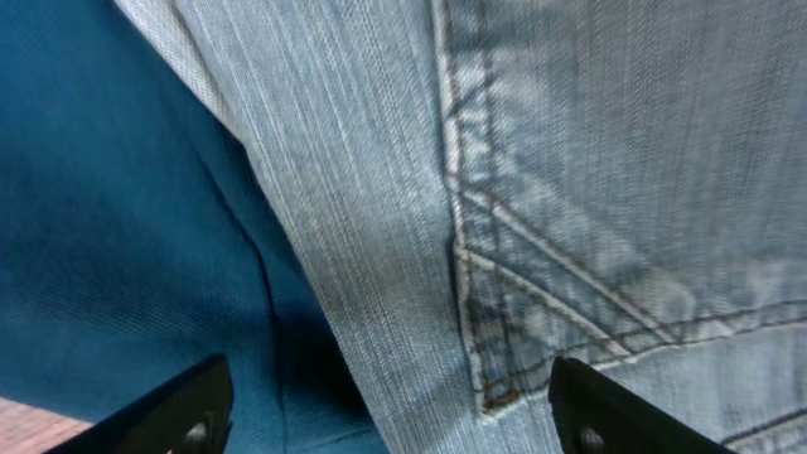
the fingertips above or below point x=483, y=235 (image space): below
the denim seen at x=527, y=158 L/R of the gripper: right
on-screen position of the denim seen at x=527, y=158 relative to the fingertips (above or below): above
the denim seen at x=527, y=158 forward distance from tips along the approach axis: 0.9 cm
